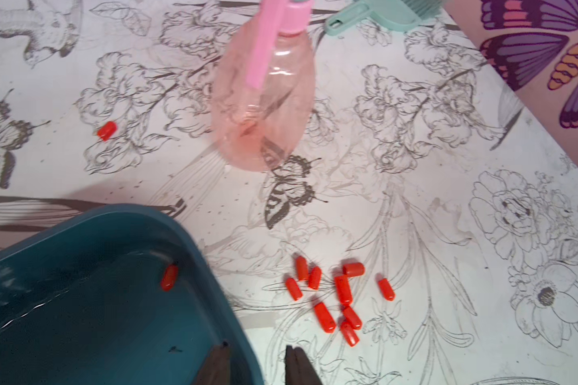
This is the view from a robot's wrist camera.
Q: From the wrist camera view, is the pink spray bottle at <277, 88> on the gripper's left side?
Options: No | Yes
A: No
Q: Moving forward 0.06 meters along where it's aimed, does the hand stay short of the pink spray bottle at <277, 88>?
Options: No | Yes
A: Yes
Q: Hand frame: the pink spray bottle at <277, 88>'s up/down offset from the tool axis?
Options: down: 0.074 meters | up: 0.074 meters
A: up: 0.074 meters
